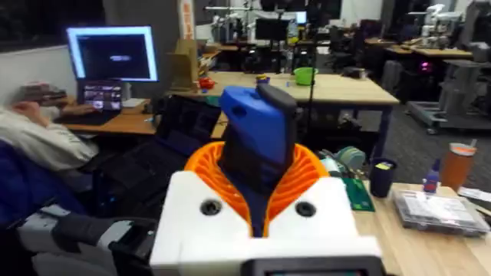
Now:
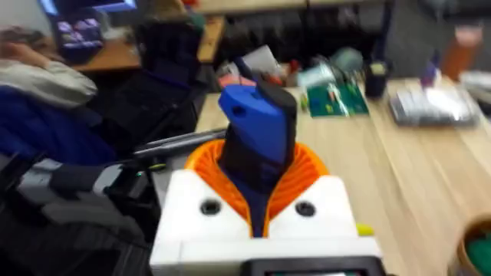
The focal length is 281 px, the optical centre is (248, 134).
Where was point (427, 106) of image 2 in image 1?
[432, 209]
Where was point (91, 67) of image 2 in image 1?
[104, 129]
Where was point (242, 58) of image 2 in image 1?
hidden
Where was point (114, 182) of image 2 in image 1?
[122, 238]
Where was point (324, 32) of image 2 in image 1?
[327, 130]
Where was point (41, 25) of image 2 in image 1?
[69, 86]
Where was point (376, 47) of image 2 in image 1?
[374, 151]
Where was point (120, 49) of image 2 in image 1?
[137, 117]
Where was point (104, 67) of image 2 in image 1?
[117, 131]
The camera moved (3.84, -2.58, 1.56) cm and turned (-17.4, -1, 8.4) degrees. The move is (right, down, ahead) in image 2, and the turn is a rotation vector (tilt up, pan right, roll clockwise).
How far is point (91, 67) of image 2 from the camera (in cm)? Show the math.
Match in image 1: (104, 129)
Lens distortion: small
Without the rotation = (104, 129) rotated by (17.4, 1, -8.4) degrees = (99, 63)
Shift in x = 99 - 91 = 8 px, too small to triangulate
Estimated depth ≈ 157.4 cm
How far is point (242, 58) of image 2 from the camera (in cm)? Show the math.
Match in image 1: hidden, so can't triangulate
Estimated depth ≈ 111.2 cm
